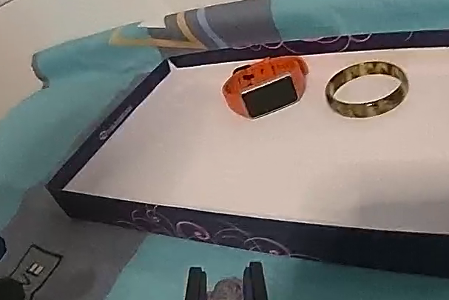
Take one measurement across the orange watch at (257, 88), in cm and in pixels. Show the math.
Real size ≈ 6.8 cm
Opposite edges: (225, 99), (307, 72)
Size in the image = √((307 − 225)² + (99 − 72)²) = 86 px
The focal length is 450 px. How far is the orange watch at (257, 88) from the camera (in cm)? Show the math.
Distance from the camera = focal length × real size ÷ size in the image = 450 × 6.8 ÷ 86 = 35.6 cm
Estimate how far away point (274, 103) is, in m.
0.338
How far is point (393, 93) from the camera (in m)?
0.288
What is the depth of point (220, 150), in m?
0.332
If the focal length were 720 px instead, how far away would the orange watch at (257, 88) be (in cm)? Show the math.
Distance from the camera = focal length × real size ÷ size in the image = 720 × 6.8 ÷ 86 = 56.9 cm
